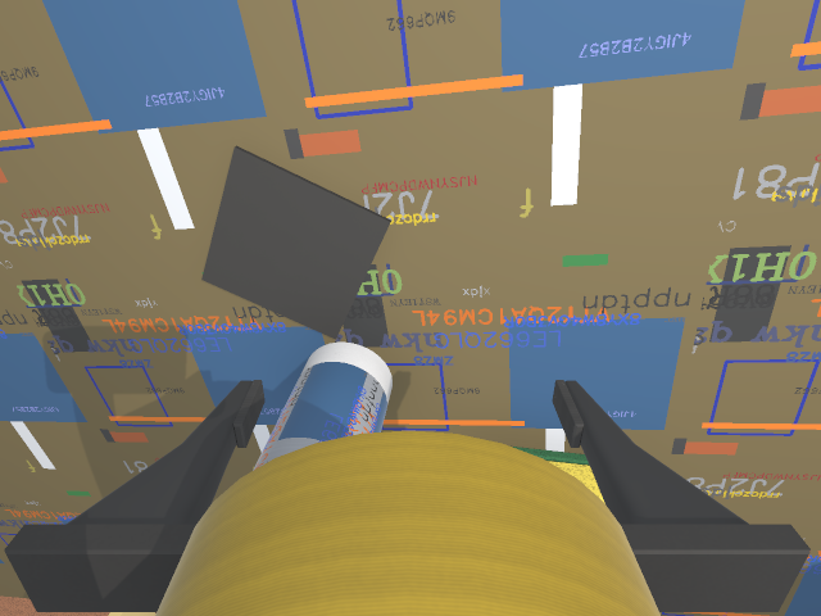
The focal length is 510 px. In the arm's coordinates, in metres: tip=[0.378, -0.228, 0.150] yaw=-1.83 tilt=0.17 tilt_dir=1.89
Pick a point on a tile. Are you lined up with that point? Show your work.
Tile: at (291, 244)
Where the gripper would land: (438, 248)
Offset right in the picture ≈ -0.062 m
Offset up in the picture ≈ -0.001 m
Picture right, in the arm's axes = (cos(yaw), sin(yaw)) = (cos(-1.83), sin(-1.83)) = (-0.256, -0.967)
Picture up, in the arm's axes = (-sin(yaw), cos(yaw)) = (0.967, -0.256)
Move = offset right · picture right + offset up · picture up = -0.062 · (-0.256, -0.967) + (-0.001) · (0.967, -0.256) = (0.015, 0.060) m
Target = tip + move = (0.378, -0.228) + (0.015, 0.060) = (0.393, -0.168) m
Length of the move = √(0.015² + 0.060²) = 0.062 m
Lined up (within 0.02 m)? 0.062 ≥ 0.02, so no
